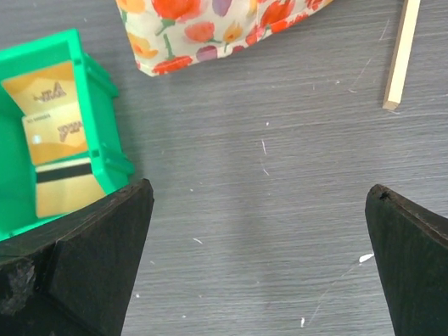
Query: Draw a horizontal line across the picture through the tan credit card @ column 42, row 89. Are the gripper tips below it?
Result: Yes.
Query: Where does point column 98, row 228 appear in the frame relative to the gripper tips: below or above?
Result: Below.
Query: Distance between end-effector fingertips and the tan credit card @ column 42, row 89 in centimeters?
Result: 33 cm.
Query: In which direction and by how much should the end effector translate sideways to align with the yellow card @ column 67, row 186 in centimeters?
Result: Left by 20 cm.
